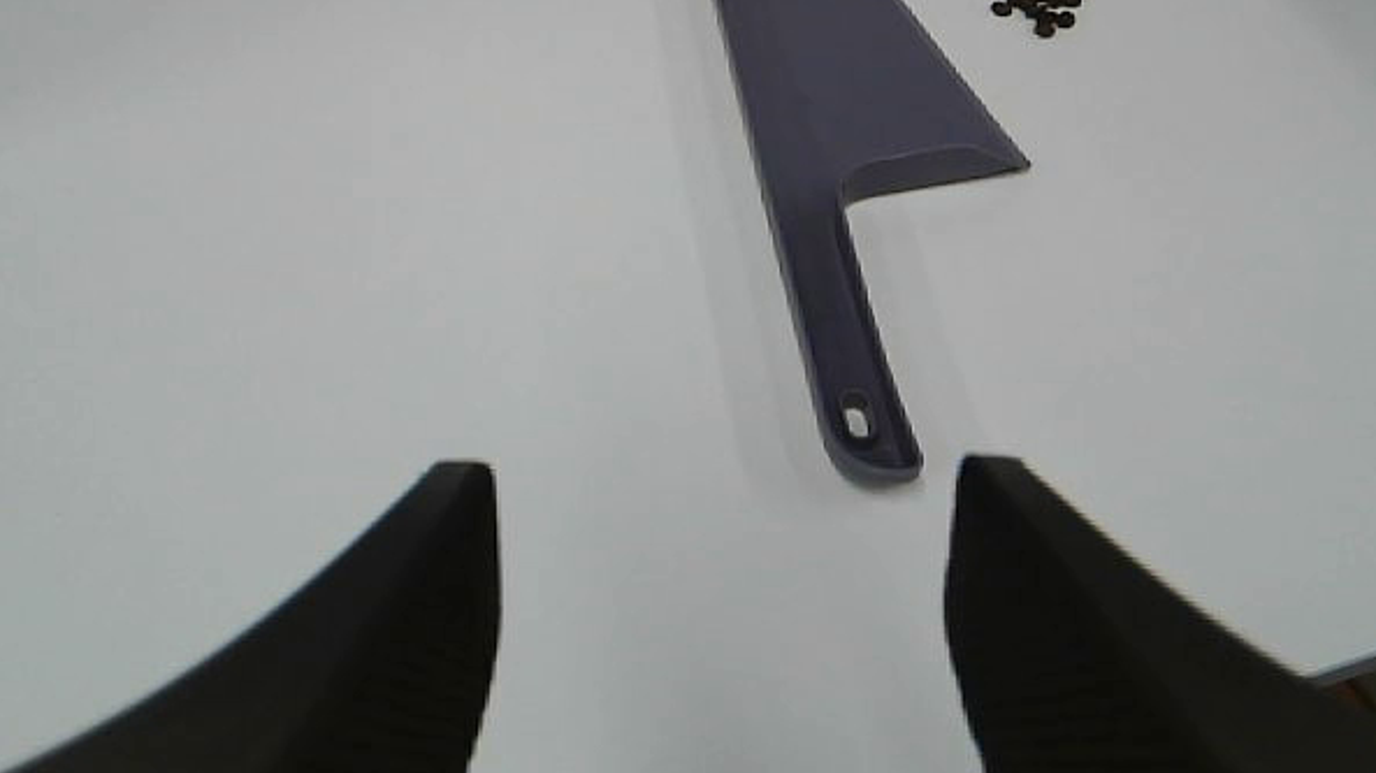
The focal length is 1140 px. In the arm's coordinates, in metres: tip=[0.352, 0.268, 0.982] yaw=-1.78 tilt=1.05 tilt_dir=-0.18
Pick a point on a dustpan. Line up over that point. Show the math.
Dustpan: pixel (852, 131)
Spot straight below the gripper: below the picture
Error right in the picture ≈ 0.052 m
Error up in the picture ≈ 0.318 m
Picture right, in the arm's axes = (cos(yaw), sin(yaw)) = (cos(-1.78), sin(-1.78)) = (-0.208, -0.978)
Picture up, in the arm's axes = (-sin(yaw), cos(yaw)) = (0.978, -0.208)
Move = error right × picture right + error up × picture up = 0.052 × (-0.208, -0.978) + 0.318 × (0.978, -0.208) = (0.300, -0.117) m
Goal = tip + move = (0.352, 0.268) + (0.300, -0.117) = (0.652, 0.151) m
Distance to move = √(0.300² + (-0.117)²) = 0.322 m
Already lined up (within 0.02 m)? 0.322 ≥ 0.02, so no
